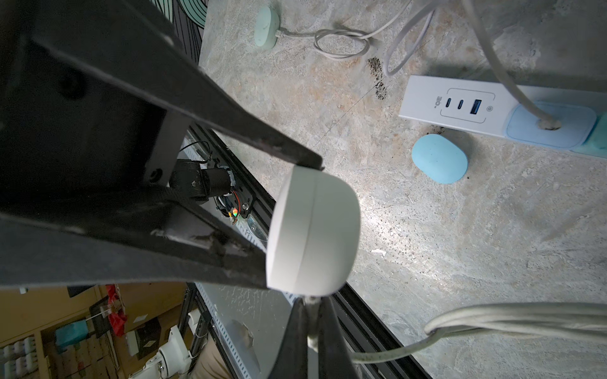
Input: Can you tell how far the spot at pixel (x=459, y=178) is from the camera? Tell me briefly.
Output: Relative to the camera, the spot at pixel (x=459, y=178) sits at a depth of 9 inches.
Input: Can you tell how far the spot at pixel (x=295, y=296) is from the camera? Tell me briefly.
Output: Relative to the camera, the spot at pixel (x=295, y=296) sits at a depth of 17 inches.
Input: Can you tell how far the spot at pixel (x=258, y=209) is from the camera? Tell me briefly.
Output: Relative to the camera, the spot at pixel (x=258, y=209) sits at a depth of 19 inches.
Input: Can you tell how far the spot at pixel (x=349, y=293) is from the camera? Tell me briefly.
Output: Relative to the camera, the spot at pixel (x=349, y=293) sits at a depth of 14 inches.
